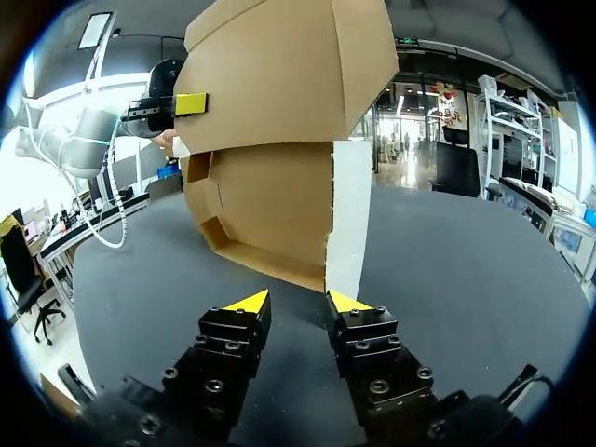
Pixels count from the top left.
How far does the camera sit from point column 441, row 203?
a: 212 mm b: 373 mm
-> b
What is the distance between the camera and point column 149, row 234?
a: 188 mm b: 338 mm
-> b
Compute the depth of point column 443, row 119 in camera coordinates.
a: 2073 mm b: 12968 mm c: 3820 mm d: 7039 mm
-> a
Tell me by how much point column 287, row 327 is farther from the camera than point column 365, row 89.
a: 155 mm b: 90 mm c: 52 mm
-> c
